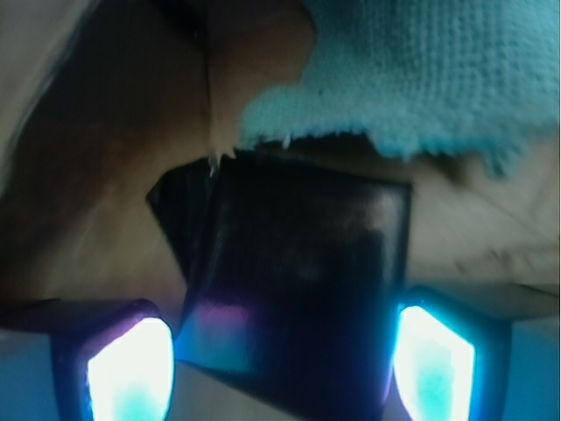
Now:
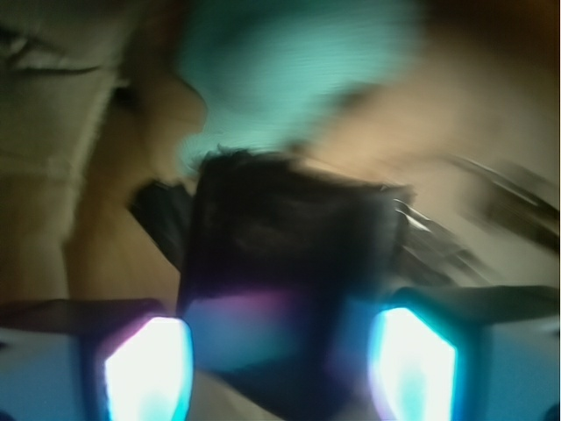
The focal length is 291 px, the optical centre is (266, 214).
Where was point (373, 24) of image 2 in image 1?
out of view
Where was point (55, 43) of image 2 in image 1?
moved
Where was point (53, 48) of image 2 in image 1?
moved
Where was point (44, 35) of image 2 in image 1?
moved
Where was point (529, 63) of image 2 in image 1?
out of view
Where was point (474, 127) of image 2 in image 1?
out of view
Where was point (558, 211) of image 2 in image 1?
out of view
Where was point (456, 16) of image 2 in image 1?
out of view
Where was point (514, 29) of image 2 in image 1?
out of view
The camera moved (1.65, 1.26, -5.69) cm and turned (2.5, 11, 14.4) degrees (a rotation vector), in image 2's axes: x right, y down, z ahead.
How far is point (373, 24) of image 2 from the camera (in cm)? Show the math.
Match in image 1: out of view, so can't triangulate
Depth by eye ≈ 8.9 cm
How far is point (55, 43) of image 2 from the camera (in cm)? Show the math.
Match in image 1: it moved, so can't triangulate
Depth by eye ≈ 6.8 cm
